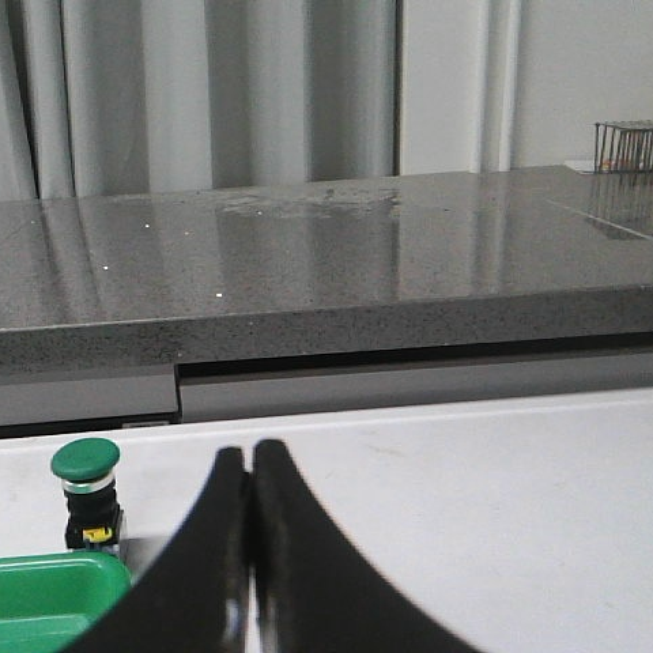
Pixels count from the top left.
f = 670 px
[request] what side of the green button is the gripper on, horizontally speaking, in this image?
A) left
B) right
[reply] B)
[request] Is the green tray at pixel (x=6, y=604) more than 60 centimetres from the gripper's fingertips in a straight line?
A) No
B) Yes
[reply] A)
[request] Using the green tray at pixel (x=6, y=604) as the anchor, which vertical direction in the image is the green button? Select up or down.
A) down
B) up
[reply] B)
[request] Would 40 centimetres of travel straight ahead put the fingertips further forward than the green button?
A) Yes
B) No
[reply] A)
